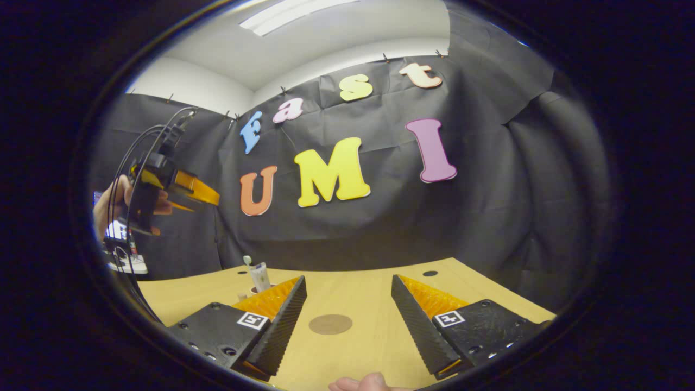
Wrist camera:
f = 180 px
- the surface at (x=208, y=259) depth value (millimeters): 906
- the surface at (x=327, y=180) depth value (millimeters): 824
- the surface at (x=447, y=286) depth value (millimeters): 391
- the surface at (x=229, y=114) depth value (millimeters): 1311
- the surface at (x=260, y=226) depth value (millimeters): 910
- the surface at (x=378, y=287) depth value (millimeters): 504
